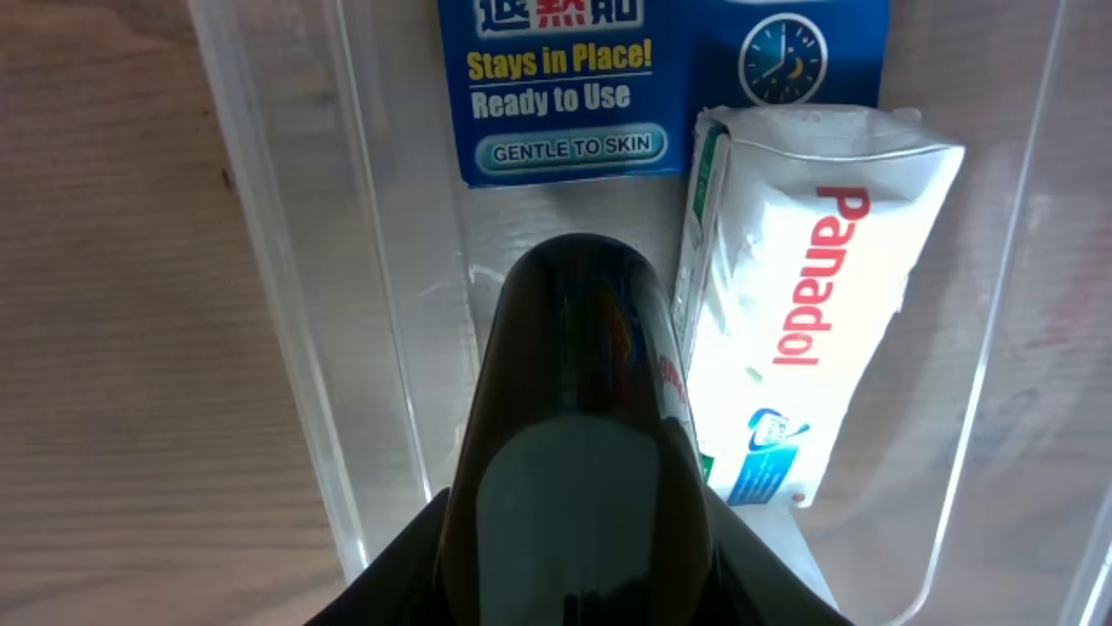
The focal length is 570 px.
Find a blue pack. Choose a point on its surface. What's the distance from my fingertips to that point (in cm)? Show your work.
Where the fingertips would meet: at (554, 514), depth ≈ 9.5 cm
Blue pack: at (584, 77), depth ≈ 12.9 cm
Ahead = object depth - fingertip depth = 12.9 - 9.5 = 3.4 cm
Right of the fingertips ≈ 0.7 cm
Down from the fingertips ≈ -8.8 cm
Distance = √(ahead² + right² + down²) = √(3.4² + 0.7² + (-8.8)²) = 9.5 cm
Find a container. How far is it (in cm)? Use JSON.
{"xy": [956, 524], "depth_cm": 21.8}
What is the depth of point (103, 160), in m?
0.164
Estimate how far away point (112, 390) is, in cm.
19.2
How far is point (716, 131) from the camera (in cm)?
11.7
